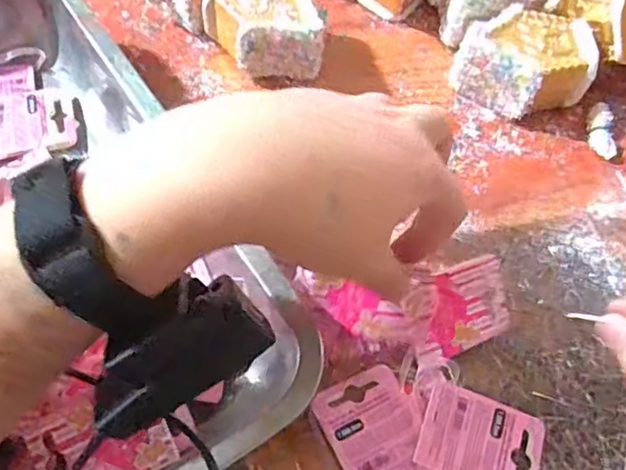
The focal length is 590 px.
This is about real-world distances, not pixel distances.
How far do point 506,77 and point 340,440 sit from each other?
0.826 ft

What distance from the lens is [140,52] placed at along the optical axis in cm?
42.4

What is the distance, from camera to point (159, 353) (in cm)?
21.6

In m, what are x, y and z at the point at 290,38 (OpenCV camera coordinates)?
(-0.015, -0.128, 0.387)

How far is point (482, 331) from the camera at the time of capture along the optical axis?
0.323 metres

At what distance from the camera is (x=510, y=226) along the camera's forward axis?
14.68 inches

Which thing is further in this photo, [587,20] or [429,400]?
[587,20]

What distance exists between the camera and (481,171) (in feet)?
1.293

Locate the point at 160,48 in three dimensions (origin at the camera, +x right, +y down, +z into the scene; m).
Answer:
(-0.111, -0.136, 0.428)

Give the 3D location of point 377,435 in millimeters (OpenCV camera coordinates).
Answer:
(32, 100, 296)

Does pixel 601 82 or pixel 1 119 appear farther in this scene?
pixel 601 82

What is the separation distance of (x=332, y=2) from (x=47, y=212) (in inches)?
13.68

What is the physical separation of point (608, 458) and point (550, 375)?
0.047m

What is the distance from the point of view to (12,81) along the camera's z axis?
1.267 feet

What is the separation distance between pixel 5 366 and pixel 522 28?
0.363 meters

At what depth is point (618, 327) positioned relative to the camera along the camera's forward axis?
10.04 inches

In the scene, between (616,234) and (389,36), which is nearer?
(616,234)

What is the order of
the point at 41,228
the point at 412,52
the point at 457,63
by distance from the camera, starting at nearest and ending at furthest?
the point at 41,228, the point at 457,63, the point at 412,52

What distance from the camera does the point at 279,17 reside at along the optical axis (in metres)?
0.387

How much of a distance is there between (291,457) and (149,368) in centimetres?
11.5

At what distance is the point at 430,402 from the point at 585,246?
5.78 inches

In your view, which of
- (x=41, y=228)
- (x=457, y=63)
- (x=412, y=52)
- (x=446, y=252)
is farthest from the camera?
(x=412, y=52)

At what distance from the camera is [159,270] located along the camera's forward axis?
197 mm
